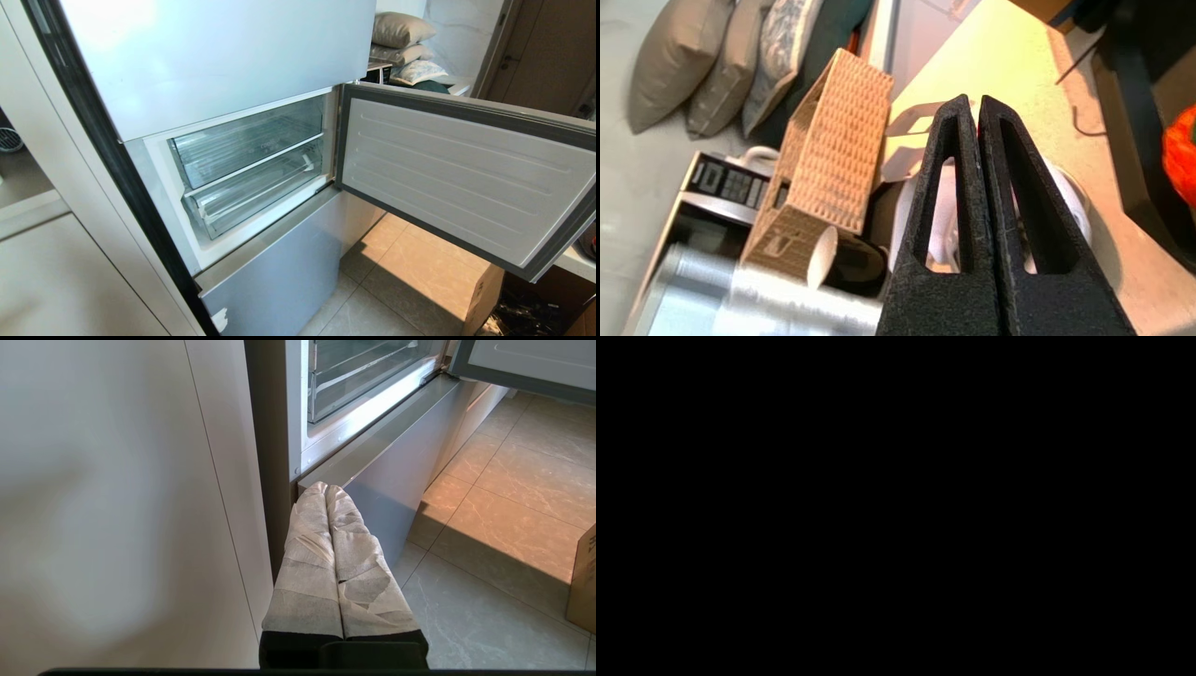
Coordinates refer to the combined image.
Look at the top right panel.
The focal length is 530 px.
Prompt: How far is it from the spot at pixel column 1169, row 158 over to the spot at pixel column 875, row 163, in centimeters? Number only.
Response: 68.8

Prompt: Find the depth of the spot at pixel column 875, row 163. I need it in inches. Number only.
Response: 39.8

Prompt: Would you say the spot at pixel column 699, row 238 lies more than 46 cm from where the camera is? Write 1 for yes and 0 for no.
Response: 1

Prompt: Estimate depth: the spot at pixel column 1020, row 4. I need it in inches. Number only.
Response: 24.1

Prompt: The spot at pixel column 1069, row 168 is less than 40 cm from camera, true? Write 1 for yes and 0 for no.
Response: 0

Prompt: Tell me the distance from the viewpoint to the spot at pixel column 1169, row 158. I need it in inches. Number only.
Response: 14.4

